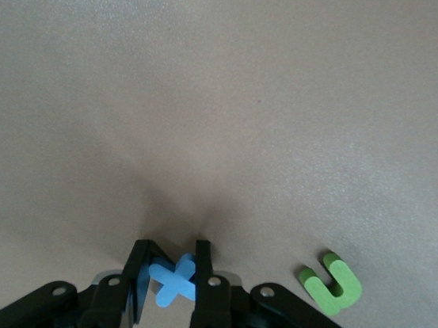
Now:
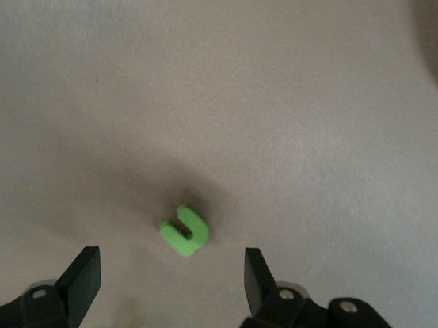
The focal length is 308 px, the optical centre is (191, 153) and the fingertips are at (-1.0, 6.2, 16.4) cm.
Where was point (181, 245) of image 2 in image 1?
[327, 301]
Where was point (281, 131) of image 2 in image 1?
out of view
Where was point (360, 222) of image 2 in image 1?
out of view
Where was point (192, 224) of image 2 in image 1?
[344, 280]
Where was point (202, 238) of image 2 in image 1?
[353, 296]
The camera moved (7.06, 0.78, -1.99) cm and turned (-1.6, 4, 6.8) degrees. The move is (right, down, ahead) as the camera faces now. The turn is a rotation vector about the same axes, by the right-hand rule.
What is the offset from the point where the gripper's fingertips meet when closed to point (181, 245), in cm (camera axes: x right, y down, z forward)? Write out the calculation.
In image 1: (327, 301)
Lens distortion: small
Corrected for the turn = (327, 301) rotated by (1.6, -4, -6.8) degrees = (316, 271)
Shift in x = 316 - 181 = 135 px
Pixels from centre = 316 - 191 = 125 px
Depth = (focal length · move right - pixels from centre · move ahead) / shift = (308 · 7.06 - 125 · (-1.99)) / 135 = (2174.48 - (-248.75)) / 135 = 2423.23 / 135 = 17.9 cm
Right of the camera = (x - centre x) · depth / focal length = (181 - 191) · 17.9 / 308 = -0.6 cm
Down from the camera = (y - centre y) · depth / focal length = (245 - 153) · 17.9 / 308 = 5.3 cm
Offset = (right, down, depth) - fingertips = (-0.6, 5.3, 17.9) - (-1.0, 6.2, 16.4) = (0.4, -0.9, 1.5) cm
Between the fingers? no
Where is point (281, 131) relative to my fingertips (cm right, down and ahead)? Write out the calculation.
In image 1: out of view, so can't triangulate
Depth ≈ 17.3 cm
Right of the camera = (x - centre x) · depth / focal length = (281 - 191) · 17.3 / 308 = 5.1 cm
Down from the camera = (y - centre y) · depth / focal length = (131 - 153) · 17.3 / 308 = -1.2 cm
Offset = (right, down, depth) - fingertips = (5.1, -1.2, 17.3) - (-1.0, 6.2, 16.4) = (6.1, -7.4, 0.9) cm
Between the fingers? no
